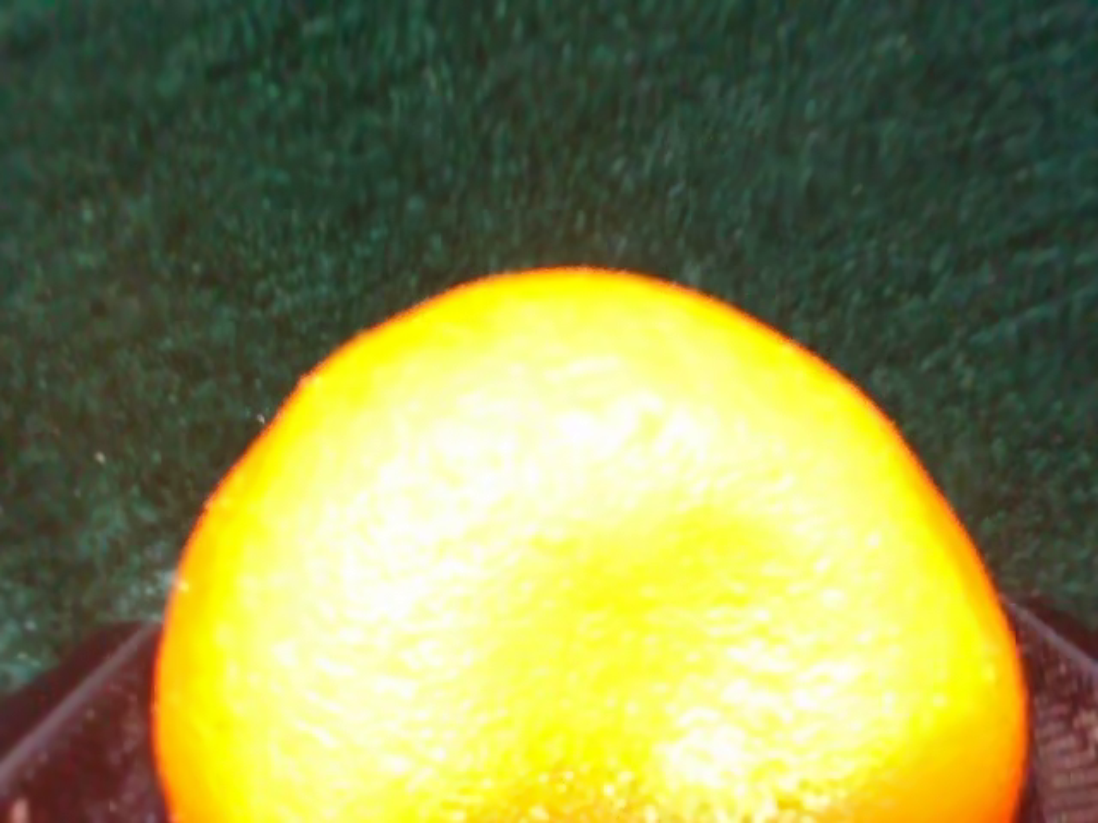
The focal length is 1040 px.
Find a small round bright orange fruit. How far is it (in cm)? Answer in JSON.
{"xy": [573, 549], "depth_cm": 7.7}
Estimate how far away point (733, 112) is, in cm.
13.7
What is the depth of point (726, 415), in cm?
8.1
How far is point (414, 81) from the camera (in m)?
0.133
